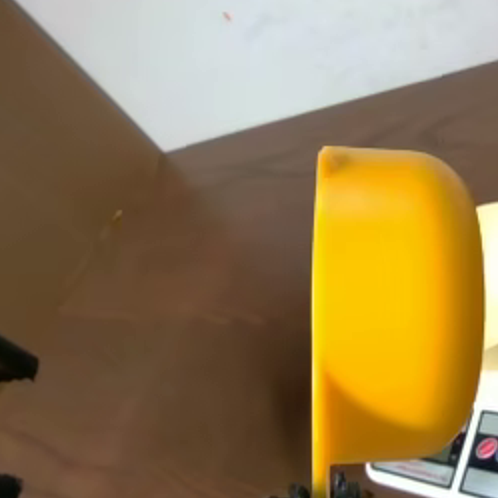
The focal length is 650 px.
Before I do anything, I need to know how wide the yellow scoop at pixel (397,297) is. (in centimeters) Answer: Approximately 2.7 centimeters.
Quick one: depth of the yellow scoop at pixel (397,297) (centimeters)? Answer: I'd estimate 9.8 centimeters.
